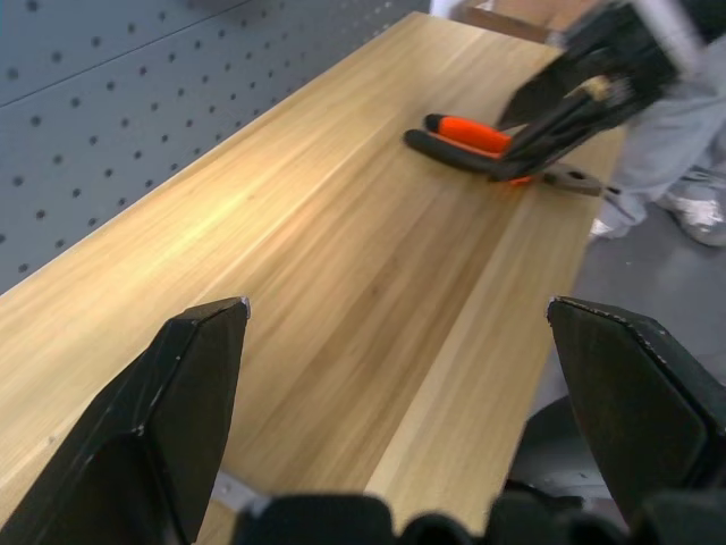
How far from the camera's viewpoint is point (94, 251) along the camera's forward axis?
0.286 m

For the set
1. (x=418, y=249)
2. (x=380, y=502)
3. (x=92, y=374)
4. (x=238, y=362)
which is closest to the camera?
(x=380, y=502)

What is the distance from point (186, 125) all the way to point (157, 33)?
6.6 centimetres

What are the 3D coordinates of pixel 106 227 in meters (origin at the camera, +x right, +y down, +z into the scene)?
(-0.173, -0.033, 0.300)

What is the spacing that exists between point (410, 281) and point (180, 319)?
21.4 cm

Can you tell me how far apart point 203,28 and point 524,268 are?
27.3 cm

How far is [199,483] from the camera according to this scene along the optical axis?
7.4cm

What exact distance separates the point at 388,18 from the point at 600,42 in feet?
1.107

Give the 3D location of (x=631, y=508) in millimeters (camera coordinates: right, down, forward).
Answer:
(45, 39, 73)

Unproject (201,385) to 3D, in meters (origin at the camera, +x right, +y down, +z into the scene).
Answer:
(-0.027, 0.019, 0.076)

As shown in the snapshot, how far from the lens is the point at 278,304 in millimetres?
268

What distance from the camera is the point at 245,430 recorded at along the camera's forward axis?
220 millimetres

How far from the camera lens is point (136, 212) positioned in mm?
311

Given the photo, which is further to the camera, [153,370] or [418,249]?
[418,249]

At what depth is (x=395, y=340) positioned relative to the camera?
0.841 feet

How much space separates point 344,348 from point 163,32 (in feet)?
0.751

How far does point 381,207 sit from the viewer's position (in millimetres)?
327

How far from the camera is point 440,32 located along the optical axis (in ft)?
1.760

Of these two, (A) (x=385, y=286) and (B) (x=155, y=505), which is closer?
(B) (x=155, y=505)

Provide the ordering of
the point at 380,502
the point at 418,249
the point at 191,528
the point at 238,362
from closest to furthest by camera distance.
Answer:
the point at 380,502
the point at 191,528
the point at 238,362
the point at 418,249

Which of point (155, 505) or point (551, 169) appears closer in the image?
point (155, 505)

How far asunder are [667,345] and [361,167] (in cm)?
30.4

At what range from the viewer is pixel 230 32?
327 millimetres
